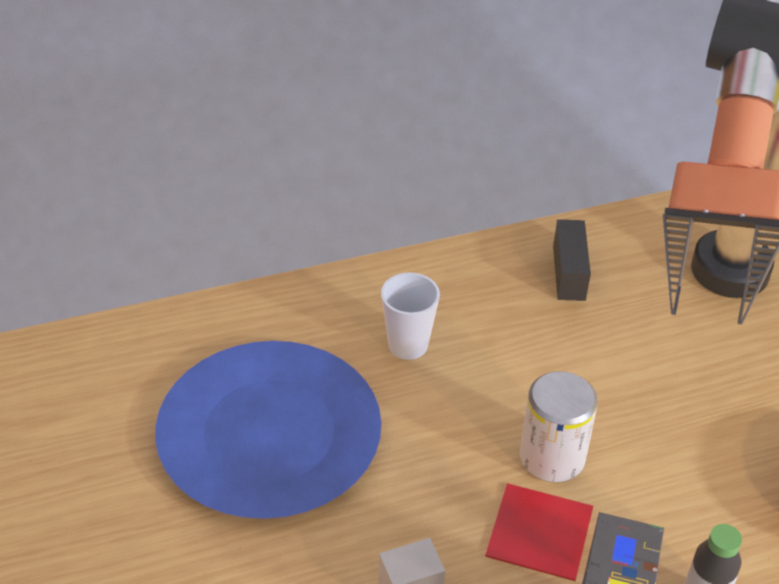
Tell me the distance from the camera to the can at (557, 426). 1.35m
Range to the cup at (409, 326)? 1.49m
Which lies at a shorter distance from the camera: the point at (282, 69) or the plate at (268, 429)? The plate at (268, 429)
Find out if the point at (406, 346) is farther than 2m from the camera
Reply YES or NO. NO
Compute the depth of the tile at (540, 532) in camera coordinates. 1.37m
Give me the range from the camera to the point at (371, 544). 1.36m
